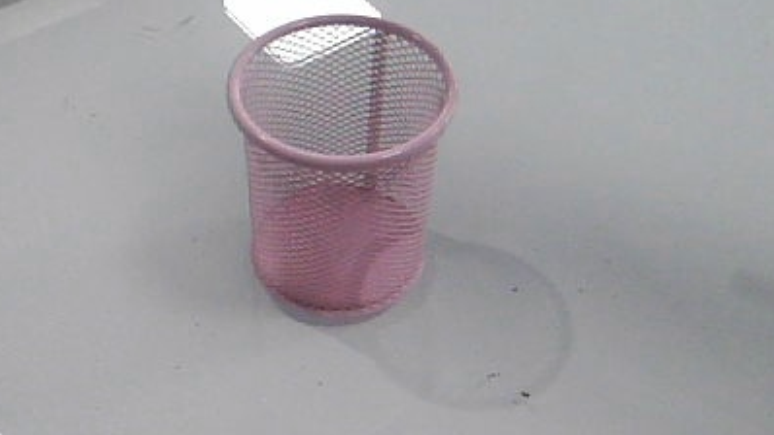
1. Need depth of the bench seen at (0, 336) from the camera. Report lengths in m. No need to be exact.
The range from the camera to the bench seen at (0, 336) is 0.42 m.
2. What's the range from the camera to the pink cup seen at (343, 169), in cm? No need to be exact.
From where the picture was taken, the pink cup seen at (343, 169) is about 34 cm away.
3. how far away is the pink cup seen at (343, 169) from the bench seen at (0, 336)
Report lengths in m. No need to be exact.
The distance of the bench seen at (0, 336) from the pink cup seen at (343, 169) is about 0.18 m.
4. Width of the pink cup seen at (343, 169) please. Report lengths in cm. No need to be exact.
The width across the pink cup seen at (343, 169) works out to 7 cm.
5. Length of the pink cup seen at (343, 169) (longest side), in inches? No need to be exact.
The estimate for the length of the pink cup seen at (343, 169) is 5 in.
